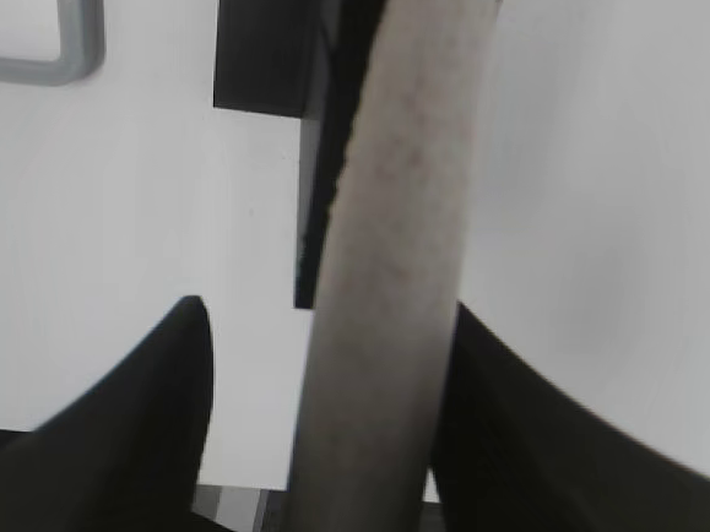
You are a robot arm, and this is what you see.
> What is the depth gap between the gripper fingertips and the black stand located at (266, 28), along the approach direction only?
3.8 inches
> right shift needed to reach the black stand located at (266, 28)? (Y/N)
N
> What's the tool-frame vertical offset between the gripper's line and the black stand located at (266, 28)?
Up 1.9 inches
